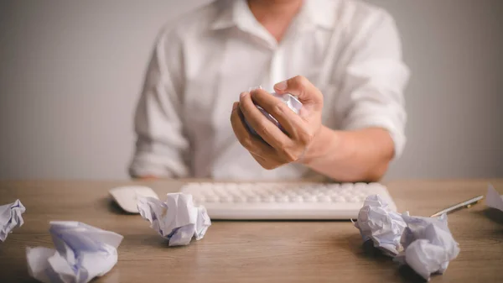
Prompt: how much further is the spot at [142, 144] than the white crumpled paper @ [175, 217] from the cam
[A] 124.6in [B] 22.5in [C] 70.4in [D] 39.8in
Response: [B]

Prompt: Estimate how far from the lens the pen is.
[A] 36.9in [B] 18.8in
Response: [A]

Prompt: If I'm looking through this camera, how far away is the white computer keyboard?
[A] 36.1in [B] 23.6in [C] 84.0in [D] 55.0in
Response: [A]

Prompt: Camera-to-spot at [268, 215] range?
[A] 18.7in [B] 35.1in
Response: [B]

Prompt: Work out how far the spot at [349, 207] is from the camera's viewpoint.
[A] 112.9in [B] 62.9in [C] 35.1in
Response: [C]

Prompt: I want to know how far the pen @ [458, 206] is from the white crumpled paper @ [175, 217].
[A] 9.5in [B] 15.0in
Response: [B]

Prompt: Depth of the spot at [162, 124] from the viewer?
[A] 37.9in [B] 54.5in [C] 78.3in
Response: [B]

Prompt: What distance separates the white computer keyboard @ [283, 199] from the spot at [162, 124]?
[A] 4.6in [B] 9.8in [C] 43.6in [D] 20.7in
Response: [D]

